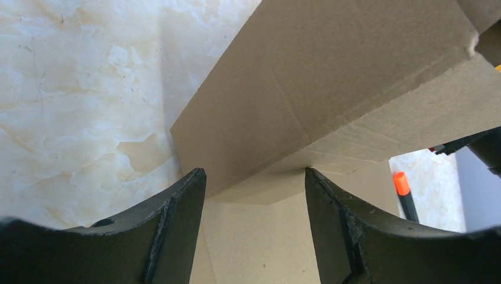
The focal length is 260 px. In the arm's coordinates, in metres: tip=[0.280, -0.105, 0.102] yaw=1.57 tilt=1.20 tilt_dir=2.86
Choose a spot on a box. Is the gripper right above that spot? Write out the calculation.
Box: pixel (350, 82)
Where the gripper would land: (254, 175)
Gap right in the image ≈ -0.011 m, after correcting for the viewing angle (in raw pixels, the point is right of the landing spot)
Gap up in the image ≈ 0.026 m
Image right, in the arm's axes = (cos(yaw), sin(yaw)) = (cos(1.57), sin(1.57)) = (0.001, 1.000)
Image up, in the arm's axes = (-sin(yaw), cos(yaw)) = (-1.000, 0.001)
Move = gap right · image right + gap up · image up = -0.011 · (0.001, 1.000) + 0.026 · (-1.000, 0.001) = (-0.026, -0.011) m
Target = tip + move = (0.280, -0.105) + (-0.026, -0.011) = (0.254, -0.116) m
Length of the move = √((-0.026)² + (-0.011)²) = 0.028 m
Lined up (within 0.02 m)? 0.028 ≥ 0.02, so no
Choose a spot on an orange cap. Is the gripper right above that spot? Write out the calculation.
Orange cap: pixel (400, 181)
Where the gripper would land: (254, 175)
Gap right in the image ≈ 0.371 m
Gap up in the image ≈ 0.020 m, after correcting for the viewing angle (in raw pixels, the point is below the landing spot)
Image right, in the arm's axes = (cos(yaw), sin(yaw)) = (cos(1.57), sin(1.57)) = (0.001, 1.000)
Image up, in the arm's axes = (-sin(yaw), cos(yaw)) = (-1.000, 0.001)
Move = gap right · image right + gap up · image up = 0.371 · (0.001, 1.000) + 0.020 · (-1.000, 0.001) = (-0.020, 0.371) m
Target = tip + move = (0.280, -0.105) + (-0.020, 0.371) = (0.260, 0.266) m
Length of the move = √((-0.020)² + 0.371²) = 0.372 m
Lined up (within 0.02 m)? 0.372 ≥ 0.02, so no
